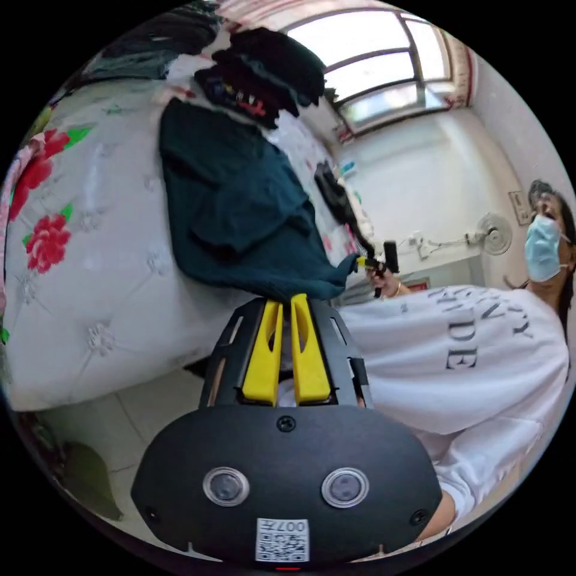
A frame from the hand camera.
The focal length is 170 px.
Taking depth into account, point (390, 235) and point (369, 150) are 1.280 metres apart.
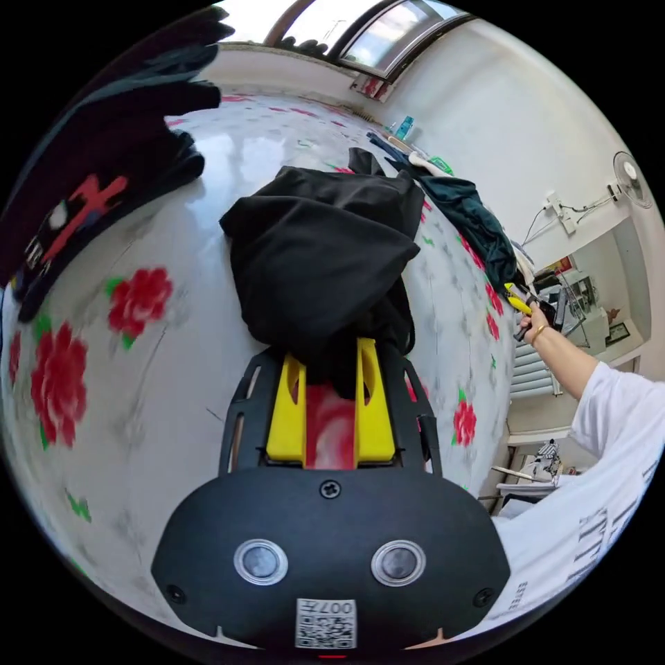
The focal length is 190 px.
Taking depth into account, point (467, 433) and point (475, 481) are 0.108 metres apart.
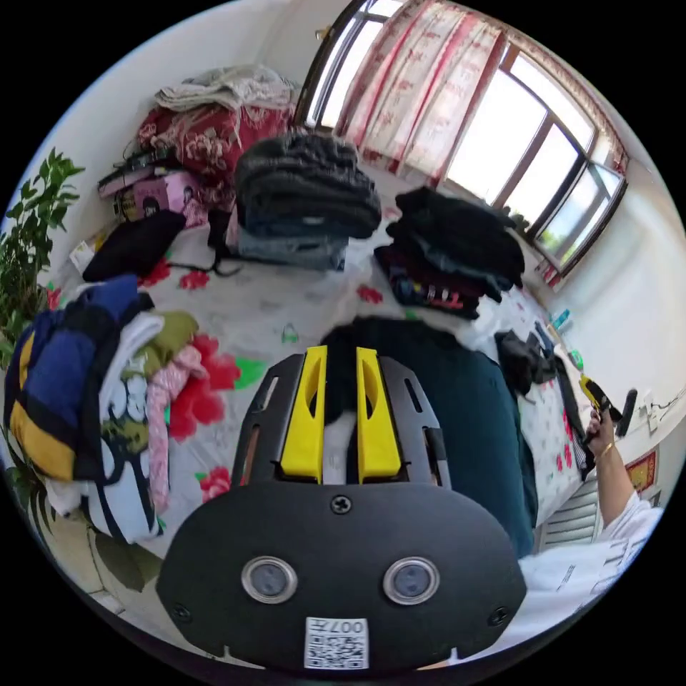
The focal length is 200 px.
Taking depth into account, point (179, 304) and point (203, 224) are 0.470 metres apart.
